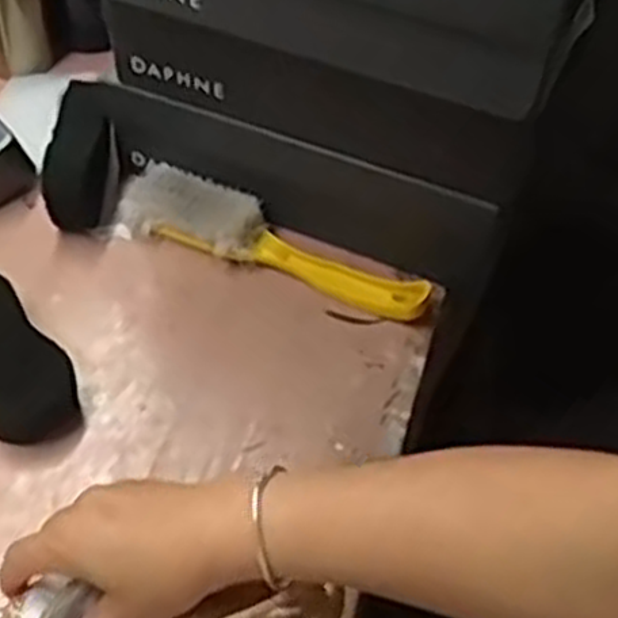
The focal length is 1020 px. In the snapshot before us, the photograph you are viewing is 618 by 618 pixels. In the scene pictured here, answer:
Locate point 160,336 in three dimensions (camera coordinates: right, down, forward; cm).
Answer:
(-10.2, 1.9, 70.4)

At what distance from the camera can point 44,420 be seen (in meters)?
0.658

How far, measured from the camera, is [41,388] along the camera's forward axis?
0.658 metres

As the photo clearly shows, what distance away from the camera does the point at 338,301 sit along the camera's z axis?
0.723 meters

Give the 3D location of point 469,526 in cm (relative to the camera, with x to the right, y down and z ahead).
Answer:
(6.4, 8.6, 43.4)

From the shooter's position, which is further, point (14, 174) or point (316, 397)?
point (14, 174)

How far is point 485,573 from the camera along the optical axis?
0.435 m

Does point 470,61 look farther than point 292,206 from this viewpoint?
No

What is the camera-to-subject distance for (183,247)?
0.743m

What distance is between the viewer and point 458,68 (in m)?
0.552

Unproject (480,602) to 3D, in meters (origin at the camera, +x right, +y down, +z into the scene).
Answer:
(0.068, 0.117, 0.441)

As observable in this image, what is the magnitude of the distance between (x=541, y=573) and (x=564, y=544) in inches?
0.64

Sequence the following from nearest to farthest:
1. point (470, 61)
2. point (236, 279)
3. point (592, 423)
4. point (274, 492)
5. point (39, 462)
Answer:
point (274, 492)
point (470, 61)
point (39, 462)
point (236, 279)
point (592, 423)

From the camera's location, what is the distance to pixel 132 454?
0.651 meters

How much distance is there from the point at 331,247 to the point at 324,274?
2.5 cm

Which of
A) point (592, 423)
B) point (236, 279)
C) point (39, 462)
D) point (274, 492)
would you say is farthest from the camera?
point (592, 423)

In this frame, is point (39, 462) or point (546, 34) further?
point (39, 462)

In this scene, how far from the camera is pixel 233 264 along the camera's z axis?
0.734 metres

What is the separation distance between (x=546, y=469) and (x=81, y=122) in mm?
461

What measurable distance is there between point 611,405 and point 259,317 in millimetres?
612

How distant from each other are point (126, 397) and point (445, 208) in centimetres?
24.4

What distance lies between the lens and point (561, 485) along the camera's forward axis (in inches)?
16.41

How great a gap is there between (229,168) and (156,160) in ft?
0.214
